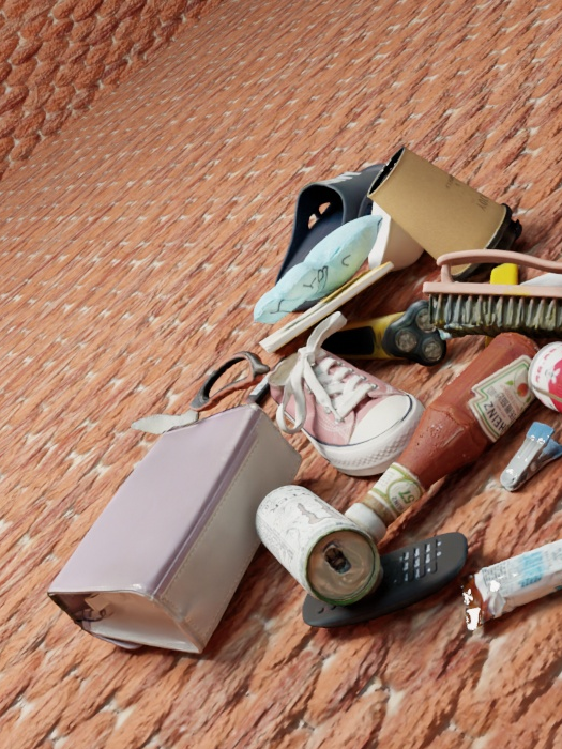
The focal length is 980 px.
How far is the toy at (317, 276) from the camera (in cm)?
104.6
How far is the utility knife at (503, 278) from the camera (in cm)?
91.8
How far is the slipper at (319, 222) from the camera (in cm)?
118.6
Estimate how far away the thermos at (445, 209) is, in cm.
98.2
